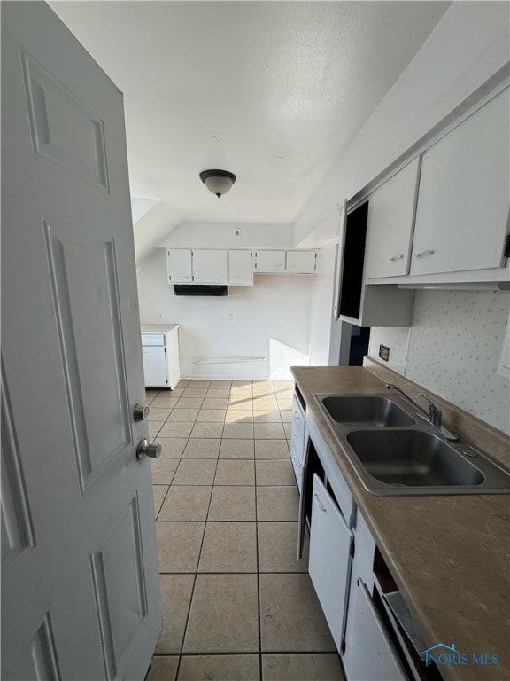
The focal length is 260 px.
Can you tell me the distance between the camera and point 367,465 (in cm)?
128

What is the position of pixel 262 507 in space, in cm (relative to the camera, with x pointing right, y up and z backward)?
(6, -124, -196)

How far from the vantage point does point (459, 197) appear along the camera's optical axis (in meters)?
0.84

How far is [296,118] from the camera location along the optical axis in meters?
1.52

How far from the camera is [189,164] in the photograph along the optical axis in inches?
83.1

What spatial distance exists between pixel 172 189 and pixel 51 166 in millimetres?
2420

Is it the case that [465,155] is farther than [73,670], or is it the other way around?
[465,155]

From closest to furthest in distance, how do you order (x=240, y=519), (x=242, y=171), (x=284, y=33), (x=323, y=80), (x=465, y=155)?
(x=465, y=155) < (x=284, y=33) < (x=323, y=80) < (x=240, y=519) < (x=242, y=171)

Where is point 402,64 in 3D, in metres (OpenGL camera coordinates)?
(0.64, 1.20, -1.15)

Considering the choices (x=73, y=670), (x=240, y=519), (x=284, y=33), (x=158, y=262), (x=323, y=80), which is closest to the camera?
(x=73, y=670)

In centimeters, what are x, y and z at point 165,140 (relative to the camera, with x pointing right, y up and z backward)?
(-61, 135, -179)

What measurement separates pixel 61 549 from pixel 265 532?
4.95 ft

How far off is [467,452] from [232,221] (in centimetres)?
381

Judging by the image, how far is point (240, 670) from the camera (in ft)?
3.67

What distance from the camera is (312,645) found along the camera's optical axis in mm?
1195

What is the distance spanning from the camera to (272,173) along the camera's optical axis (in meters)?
2.25

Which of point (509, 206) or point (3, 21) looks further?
point (509, 206)

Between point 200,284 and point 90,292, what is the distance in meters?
3.34

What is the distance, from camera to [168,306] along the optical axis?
431 cm

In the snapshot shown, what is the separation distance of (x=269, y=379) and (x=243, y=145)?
3.44 metres

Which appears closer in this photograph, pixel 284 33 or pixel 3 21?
pixel 3 21

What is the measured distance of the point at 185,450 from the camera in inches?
105

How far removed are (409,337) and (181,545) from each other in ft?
6.33
